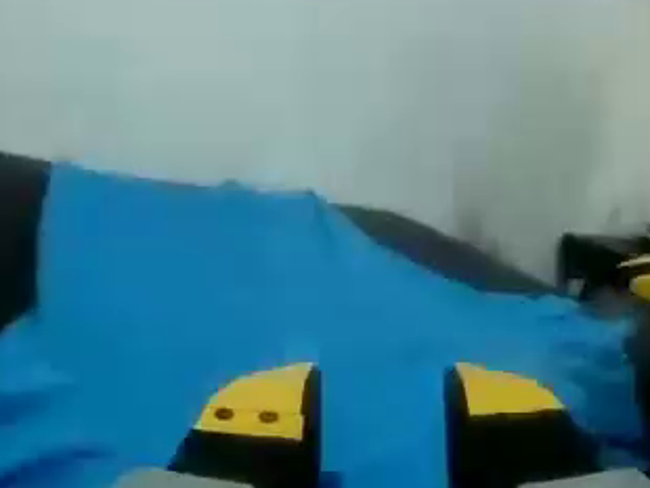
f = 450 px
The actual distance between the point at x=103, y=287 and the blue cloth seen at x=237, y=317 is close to 10 centimetres.
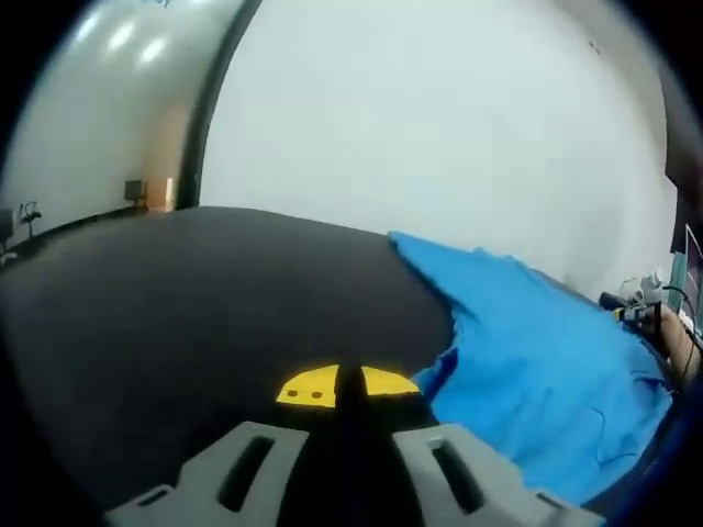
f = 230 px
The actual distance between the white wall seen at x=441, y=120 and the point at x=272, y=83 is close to 49 centimetres.
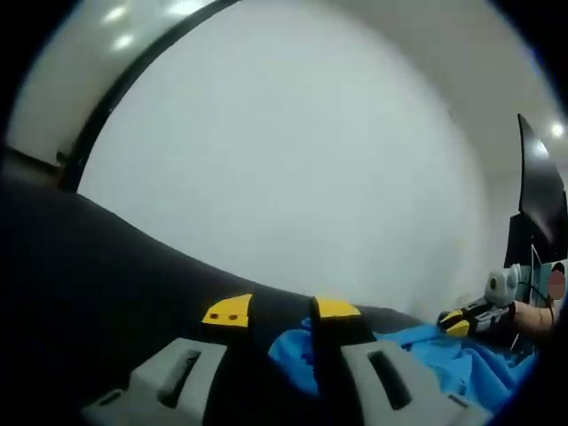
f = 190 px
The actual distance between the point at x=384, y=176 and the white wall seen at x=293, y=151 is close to 35 centimetres.
